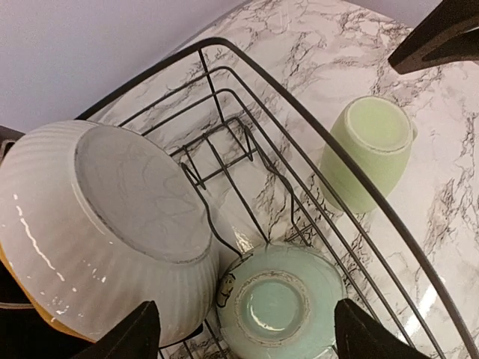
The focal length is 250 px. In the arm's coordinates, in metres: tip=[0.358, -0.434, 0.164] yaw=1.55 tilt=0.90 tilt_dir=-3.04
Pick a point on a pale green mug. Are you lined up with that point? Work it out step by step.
Pale green mug: at (373, 129)
Going straight down, the gripper lands at: (263, 310)
Gap right in the picture: about 0.092 m
Gap up in the picture: about 0.118 m
Picture right, in the arm's axes = (cos(yaw), sin(yaw)) = (cos(1.55), sin(1.55)) = (0.021, 1.000)
Picture up, in the arm's axes = (-sin(yaw), cos(yaw)) = (-1.000, 0.021)
Move = gap right * picture right + gap up * picture up = 0.092 * (0.021, 1.000) + 0.118 * (-1.000, 0.021) = (-0.116, 0.094) m
New position = tip + move = (0.358, -0.434) + (-0.116, 0.094) = (0.242, -0.340) m
Distance to move = sqrt((-0.116)^2 + 0.094^2) = 0.149 m
Lined up (within 0.02 m)? 0.149 >= 0.02, so no
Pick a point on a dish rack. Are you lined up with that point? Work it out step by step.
Dish rack: at (243, 126)
Going straight down, the gripper lands at: (263, 310)
Gap right in the picture: about -0.022 m
Gap up in the picture: about 0.213 m
Picture right, in the arm's axes = (cos(yaw), sin(yaw)) = (cos(1.55), sin(1.55)) = (0.021, 1.000)
Picture up, in the arm's axes = (-sin(yaw), cos(yaw)) = (-1.000, 0.021)
Move = gap right * picture right + gap up * picture up = -0.022 * (0.021, 1.000) + 0.213 * (-1.000, 0.021) = (-0.213, -0.018) m
New position = tip + move = (0.358, -0.434) + (-0.213, -0.018) = (0.145, -0.452) m
Distance to move = sqrt((-0.213)^2 + (-0.018)^2) = 0.214 m
Lined up (within 0.02 m)? 0.214 >= 0.02, so no
